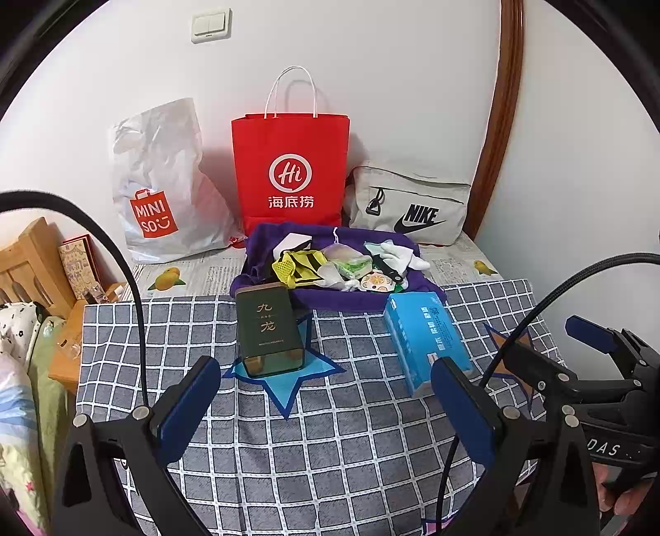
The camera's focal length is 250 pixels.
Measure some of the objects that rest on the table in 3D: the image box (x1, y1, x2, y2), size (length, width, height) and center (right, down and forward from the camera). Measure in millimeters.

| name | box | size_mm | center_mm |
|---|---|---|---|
| dark green box | [236, 282, 305, 378] | [116, 78, 60] | [-87, 89, 340] |

